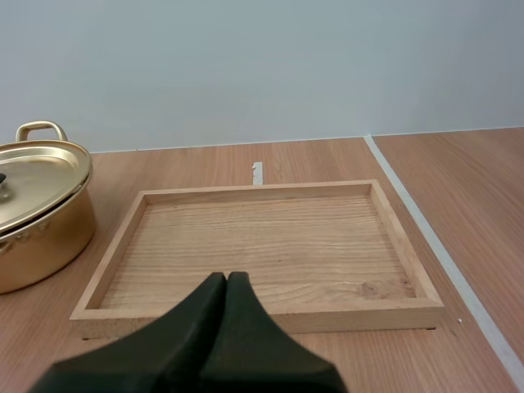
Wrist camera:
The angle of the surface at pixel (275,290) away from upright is 89°.
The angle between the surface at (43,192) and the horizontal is 6°.
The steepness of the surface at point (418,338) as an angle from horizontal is 0°.
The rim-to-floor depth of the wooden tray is 16 millimetres.
